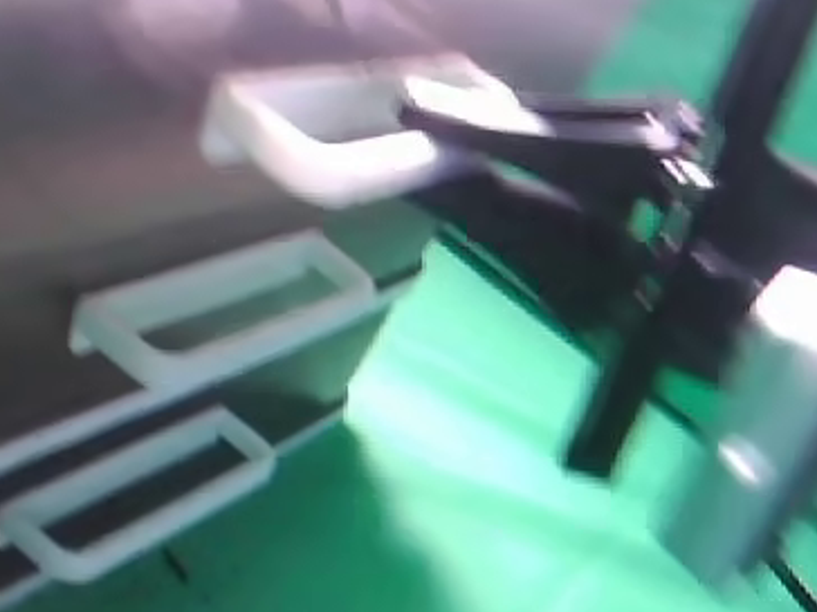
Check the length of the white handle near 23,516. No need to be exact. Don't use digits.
Four inches.
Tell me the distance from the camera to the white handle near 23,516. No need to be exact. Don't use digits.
Fourteen inches.
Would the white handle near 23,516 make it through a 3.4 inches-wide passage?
Yes.
